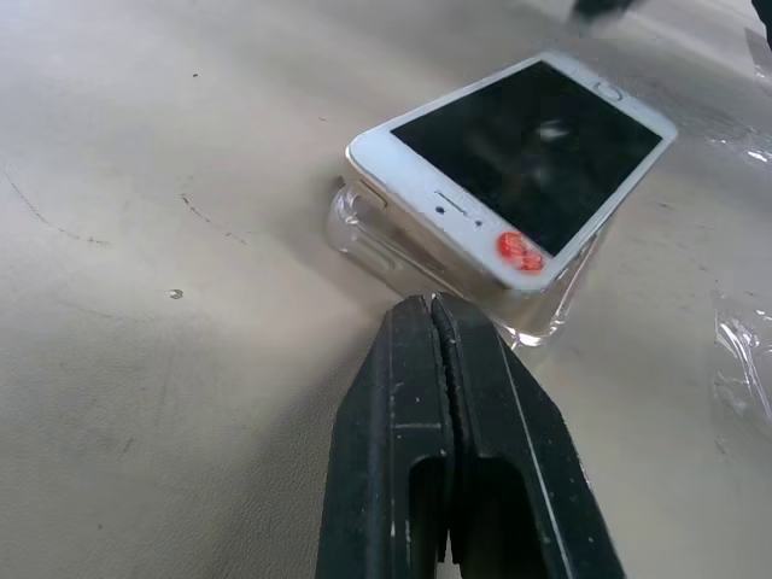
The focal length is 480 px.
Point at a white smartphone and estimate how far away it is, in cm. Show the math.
Pixel: (561, 163)
Endpoints: (442, 97), (601, 227)
Span in pixels = √((601 − 442)² + (227 − 97)²) = 205 px
True span ≈ 5.7 cm
Depth = focal length × true span ÷ span in pixels = 480 × 5.7 ÷ 205 = 13.3 cm
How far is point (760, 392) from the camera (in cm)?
12.2
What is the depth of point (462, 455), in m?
0.059
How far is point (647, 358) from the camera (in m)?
0.119
